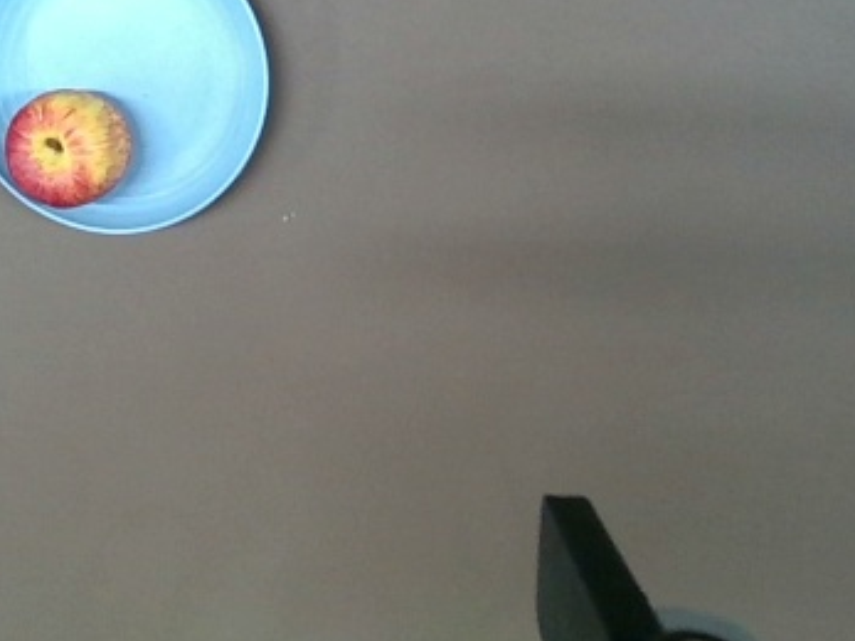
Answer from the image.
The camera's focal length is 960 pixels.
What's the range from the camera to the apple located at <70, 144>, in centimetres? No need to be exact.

Approximately 57 centimetres.

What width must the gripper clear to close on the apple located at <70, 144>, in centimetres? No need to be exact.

Approximately 8 centimetres.

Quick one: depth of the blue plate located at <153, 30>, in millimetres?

About 611 millimetres.

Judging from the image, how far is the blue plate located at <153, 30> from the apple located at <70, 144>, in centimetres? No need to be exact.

About 9 centimetres.

